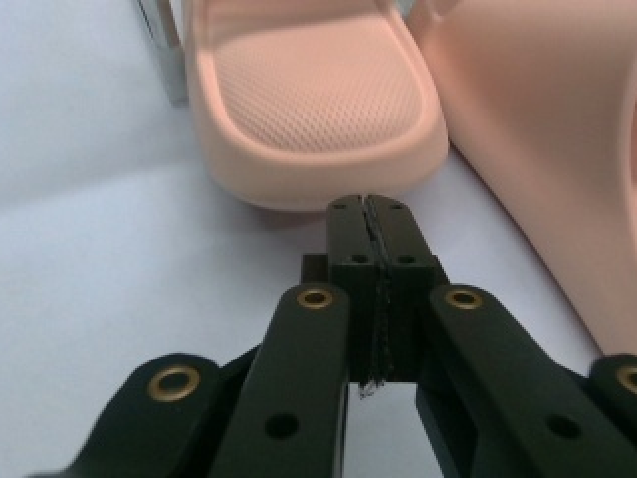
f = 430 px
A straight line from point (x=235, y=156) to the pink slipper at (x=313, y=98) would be 4 cm long.
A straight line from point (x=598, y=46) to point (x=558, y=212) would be 5 cm long.
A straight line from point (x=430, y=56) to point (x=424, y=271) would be 14 cm long.
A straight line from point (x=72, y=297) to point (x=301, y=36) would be 13 cm long.
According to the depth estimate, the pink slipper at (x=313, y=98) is 15 cm from the camera.
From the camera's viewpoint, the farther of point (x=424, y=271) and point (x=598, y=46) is point (x=598, y=46).
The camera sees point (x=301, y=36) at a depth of 17 cm.
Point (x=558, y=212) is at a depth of 14 cm.
